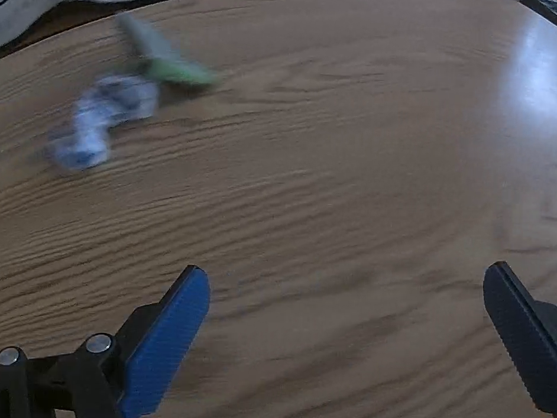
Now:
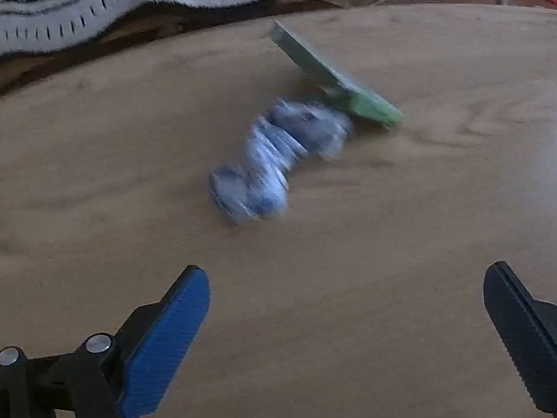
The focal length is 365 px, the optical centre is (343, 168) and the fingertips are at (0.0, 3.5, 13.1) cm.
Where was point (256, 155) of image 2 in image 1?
[78, 119]
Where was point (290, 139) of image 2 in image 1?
[112, 105]
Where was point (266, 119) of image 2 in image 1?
[98, 91]
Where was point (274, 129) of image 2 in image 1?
[101, 98]
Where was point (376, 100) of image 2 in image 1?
[186, 66]
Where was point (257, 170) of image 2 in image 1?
[77, 130]
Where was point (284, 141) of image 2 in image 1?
[107, 106]
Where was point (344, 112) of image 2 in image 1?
[152, 78]
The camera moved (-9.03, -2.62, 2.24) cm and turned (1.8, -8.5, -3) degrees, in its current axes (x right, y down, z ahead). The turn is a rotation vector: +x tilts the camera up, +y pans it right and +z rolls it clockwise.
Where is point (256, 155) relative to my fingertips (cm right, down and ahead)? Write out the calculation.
In image 1: (78, 119)
Lens distortion: too large to triangulate
Depth ≈ 18.5 cm
Right of the camera = (x − centre x) × depth / focal length = (256 − 343) × 18.5 / 365 = -4.4 cm
Down from the camera = (y − centre y) × depth / focal length = (155 − 168) × 18.5 / 365 = -0.7 cm
From the fingertips = (right, down, depth) − fingertips = (-4.4, -0.7, 18.5) − (0.0, 3.5, 13.1) = (-4.4, -4.2, 5.4) cm
Would the fingertips close on that exact spot? no
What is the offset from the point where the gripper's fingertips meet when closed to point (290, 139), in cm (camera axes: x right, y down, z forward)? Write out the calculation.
In image 1: (112, 105)
Lens distortion: too large to triangulate
Depth ≈ 20.3 cm
Right of the camera = (x − centre x) × depth / focal length = (290 − 343) × 20.3 / 365 = -2.9 cm
Down from the camera = (y − centre y) × depth / focal length = (139 − 168) × 20.3 / 365 = -1.6 cm
From the fingertips = (right, down, depth) − fingertips = (-2.9, -1.6, 20.3) − (0.0, 3.5, 13.1) = (-2.9, -5.1, 7.2) cm
Would the fingertips close on that exact spot? no
